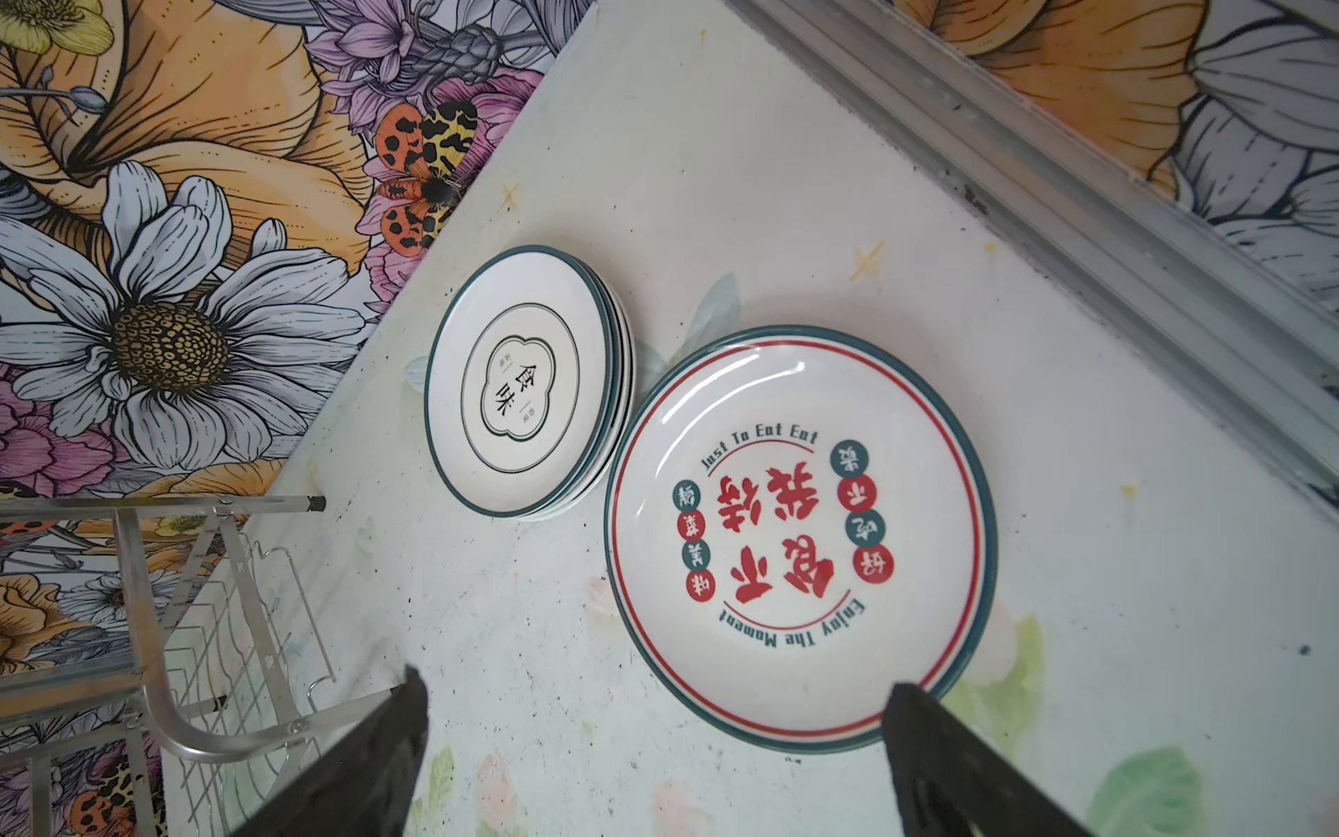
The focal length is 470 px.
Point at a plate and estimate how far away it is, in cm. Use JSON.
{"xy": [802, 518], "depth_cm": 24.8}
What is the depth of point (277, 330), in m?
0.478
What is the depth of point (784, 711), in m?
0.234
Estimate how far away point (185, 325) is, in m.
0.430
